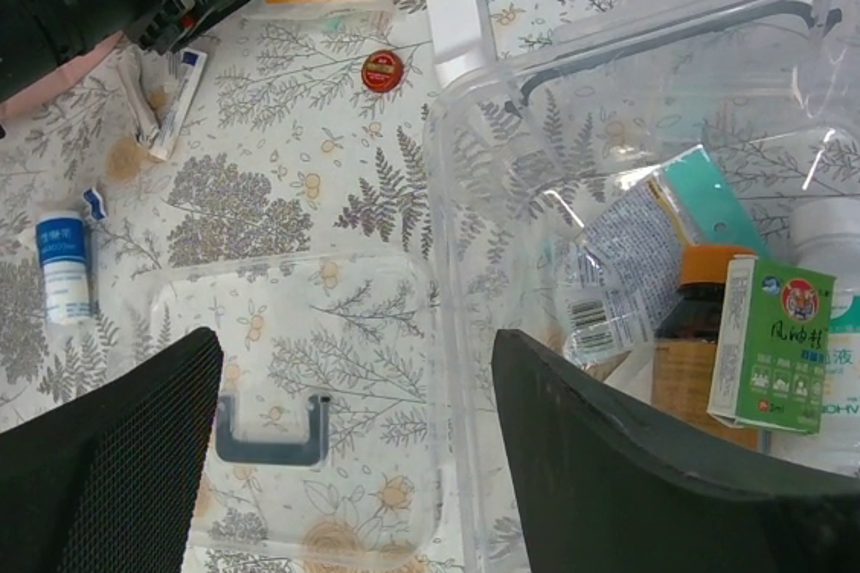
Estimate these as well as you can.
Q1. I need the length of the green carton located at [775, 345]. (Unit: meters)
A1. It measures roughly 0.057 meters.

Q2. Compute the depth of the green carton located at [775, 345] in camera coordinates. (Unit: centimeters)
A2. It's about 22.4 centimeters away.

